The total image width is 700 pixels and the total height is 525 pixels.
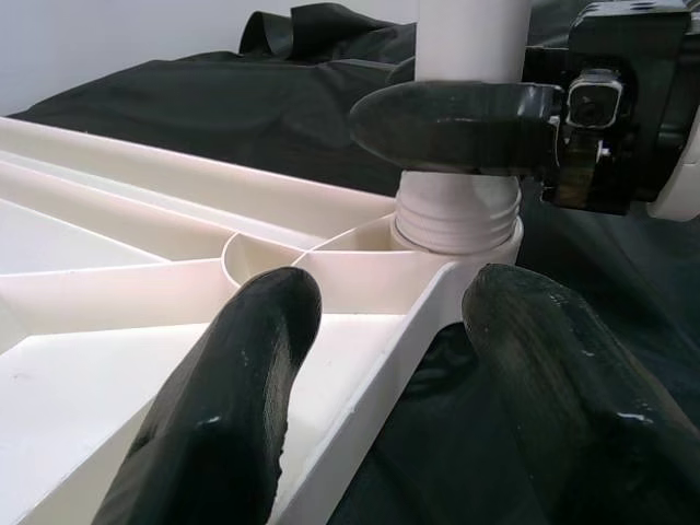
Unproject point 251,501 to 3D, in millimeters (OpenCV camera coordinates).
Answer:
(-15, 32, 63)

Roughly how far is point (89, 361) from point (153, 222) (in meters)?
0.072

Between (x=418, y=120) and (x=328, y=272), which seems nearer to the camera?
(x=418, y=120)

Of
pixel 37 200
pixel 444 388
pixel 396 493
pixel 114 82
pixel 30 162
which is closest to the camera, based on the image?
pixel 396 493

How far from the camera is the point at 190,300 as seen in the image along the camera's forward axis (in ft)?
0.620

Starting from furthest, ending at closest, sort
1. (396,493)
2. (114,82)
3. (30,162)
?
1. (114,82)
2. (30,162)
3. (396,493)

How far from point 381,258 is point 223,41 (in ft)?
1.881

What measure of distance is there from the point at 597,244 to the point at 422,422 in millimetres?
128

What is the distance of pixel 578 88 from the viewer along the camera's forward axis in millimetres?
118

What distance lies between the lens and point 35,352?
0.188 meters

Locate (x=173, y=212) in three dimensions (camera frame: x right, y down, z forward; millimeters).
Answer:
(-89, -27, 219)

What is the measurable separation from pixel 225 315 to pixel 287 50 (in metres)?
0.574

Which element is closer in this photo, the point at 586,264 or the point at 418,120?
the point at 418,120

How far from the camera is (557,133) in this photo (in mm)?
125

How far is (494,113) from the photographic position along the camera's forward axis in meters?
0.126

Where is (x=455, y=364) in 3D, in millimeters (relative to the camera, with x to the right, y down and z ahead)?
(37, 37, 171)

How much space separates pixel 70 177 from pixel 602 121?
309 millimetres

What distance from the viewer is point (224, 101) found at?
1.298 ft

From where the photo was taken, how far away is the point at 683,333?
17.6cm

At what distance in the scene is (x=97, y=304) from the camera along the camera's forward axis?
19.3 cm

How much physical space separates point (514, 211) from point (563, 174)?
0.037 meters

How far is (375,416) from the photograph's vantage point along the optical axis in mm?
137

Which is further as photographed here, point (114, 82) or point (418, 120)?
point (114, 82)
